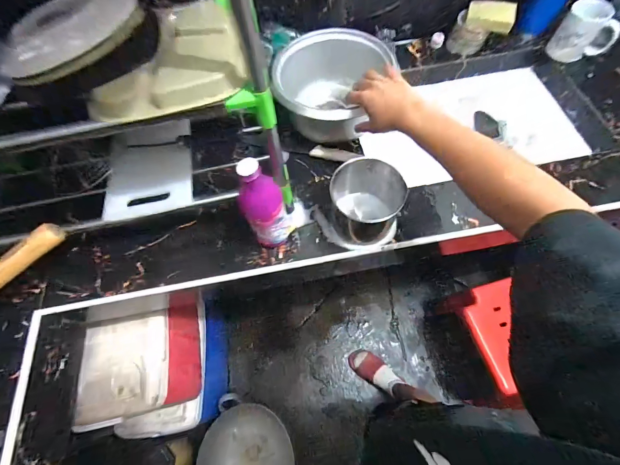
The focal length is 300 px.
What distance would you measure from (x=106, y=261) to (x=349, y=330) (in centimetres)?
106.0

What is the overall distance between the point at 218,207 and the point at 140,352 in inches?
17.32

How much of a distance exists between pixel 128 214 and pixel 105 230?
13.0 cm

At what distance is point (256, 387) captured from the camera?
1312 mm

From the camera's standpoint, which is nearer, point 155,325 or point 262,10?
point 262,10

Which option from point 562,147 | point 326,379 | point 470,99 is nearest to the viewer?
point 562,147

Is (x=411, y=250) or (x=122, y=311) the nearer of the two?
(x=122, y=311)

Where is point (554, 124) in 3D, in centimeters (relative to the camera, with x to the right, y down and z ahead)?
(60.6, -26.8, 74.5)

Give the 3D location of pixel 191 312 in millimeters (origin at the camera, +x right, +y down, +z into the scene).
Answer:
(-400, 270, 1013)

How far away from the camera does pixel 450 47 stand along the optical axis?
2.550 ft

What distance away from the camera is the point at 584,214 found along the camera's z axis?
26.3 centimetres

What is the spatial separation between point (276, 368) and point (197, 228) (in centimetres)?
95.9

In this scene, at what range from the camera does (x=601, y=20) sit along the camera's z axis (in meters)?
0.68

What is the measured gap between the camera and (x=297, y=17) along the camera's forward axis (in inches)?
27.47

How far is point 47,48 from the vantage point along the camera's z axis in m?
0.34

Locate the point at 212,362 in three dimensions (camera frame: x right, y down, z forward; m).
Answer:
(-0.421, 0.559, 1.297)

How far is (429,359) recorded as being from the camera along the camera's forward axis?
1.33 m

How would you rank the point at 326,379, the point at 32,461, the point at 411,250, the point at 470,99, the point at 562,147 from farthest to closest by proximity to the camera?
1. the point at 411,250
2. the point at 326,379
3. the point at 470,99
4. the point at 562,147
5. the point at 32,461

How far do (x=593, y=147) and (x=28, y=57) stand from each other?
3.370ft

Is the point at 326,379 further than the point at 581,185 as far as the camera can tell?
Yes

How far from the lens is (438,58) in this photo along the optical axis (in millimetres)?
808

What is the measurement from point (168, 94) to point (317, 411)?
131.7 cm

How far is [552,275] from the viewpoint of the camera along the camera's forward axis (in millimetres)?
274
